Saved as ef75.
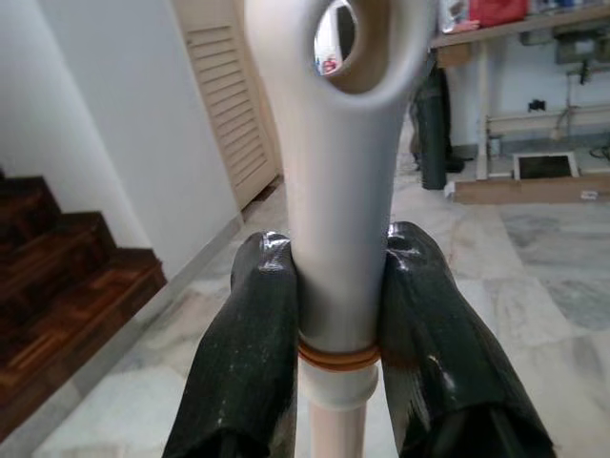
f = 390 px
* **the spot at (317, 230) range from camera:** 0.073 meters
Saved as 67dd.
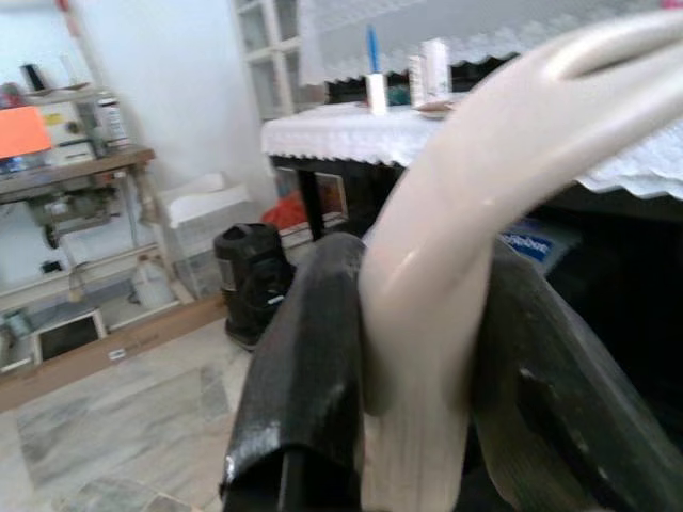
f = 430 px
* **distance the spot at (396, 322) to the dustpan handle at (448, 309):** 0.008 meters
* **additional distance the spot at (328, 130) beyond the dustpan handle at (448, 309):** 1.108 meters
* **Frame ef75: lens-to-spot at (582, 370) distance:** 0.918 meters
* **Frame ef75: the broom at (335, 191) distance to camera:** 0.068 meters
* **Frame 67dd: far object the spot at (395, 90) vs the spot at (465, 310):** the spot at (395, 90)
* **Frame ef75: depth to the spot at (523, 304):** 1.114 meters
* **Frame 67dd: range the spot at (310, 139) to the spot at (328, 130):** 0.090 meters
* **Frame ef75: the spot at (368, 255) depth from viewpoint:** 0.076 meters
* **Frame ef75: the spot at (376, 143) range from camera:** 0.066 meters
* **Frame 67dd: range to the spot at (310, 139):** 1.242 meters
